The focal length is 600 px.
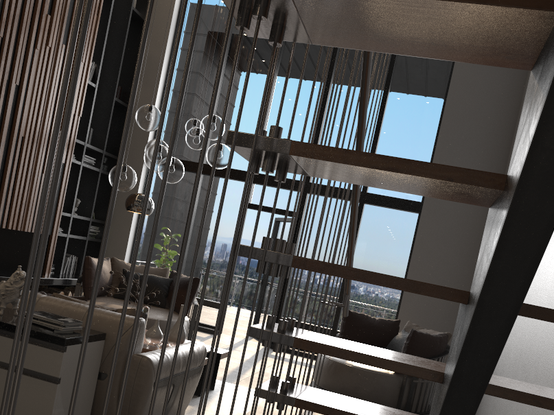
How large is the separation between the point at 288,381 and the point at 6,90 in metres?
6.01

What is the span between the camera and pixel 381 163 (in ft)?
3.89

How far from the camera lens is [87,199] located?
29.9ft

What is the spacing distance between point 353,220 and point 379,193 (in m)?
6.56

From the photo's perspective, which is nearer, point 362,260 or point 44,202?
point 44,202

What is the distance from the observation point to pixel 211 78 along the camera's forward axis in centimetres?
970

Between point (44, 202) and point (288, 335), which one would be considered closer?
point (44, 202)

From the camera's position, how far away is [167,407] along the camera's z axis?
370 cm

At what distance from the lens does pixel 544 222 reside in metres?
0.97

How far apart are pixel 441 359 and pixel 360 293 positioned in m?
2.43

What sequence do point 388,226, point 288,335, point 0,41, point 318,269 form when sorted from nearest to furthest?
point 318,269 → point 288,335 → point 0,41 → point 388,226

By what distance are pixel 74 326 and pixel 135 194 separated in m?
3.60

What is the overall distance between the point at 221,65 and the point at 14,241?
741cm

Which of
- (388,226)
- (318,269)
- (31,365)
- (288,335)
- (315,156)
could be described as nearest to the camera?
(315,156)

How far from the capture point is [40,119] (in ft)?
24.4

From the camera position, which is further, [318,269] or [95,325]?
[95,325]

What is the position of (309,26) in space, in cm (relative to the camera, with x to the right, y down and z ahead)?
(6, -33, 116)

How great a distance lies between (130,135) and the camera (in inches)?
378

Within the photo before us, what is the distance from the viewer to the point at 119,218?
9.48 meters

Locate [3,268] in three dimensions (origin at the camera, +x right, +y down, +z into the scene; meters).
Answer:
(-3.45, 0.77, 7.52)

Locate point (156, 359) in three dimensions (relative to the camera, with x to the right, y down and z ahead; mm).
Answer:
(-695, 877, 3384)

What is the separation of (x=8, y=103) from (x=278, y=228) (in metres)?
4.41

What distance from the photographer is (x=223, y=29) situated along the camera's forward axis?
9757 mm
